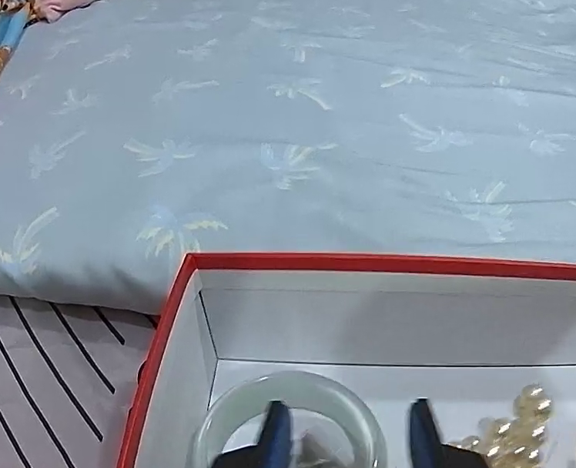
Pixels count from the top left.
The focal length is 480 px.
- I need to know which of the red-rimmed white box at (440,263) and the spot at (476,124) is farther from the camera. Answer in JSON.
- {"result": "spot at (476,124)"}
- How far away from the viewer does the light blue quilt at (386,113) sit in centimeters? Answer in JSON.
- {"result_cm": 30.7}
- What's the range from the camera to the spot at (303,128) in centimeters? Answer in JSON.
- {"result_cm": 29.0}
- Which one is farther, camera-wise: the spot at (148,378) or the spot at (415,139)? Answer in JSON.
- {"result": "spot at (415,139)"}
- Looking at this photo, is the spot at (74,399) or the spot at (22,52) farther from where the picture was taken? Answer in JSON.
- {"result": "spot at (22,52)"}
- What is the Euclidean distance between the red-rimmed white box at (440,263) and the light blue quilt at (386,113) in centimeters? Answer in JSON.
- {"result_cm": 16.9}
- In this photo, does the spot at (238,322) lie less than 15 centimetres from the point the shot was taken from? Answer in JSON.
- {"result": false}
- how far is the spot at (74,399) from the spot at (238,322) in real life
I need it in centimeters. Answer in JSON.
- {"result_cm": 8.7}
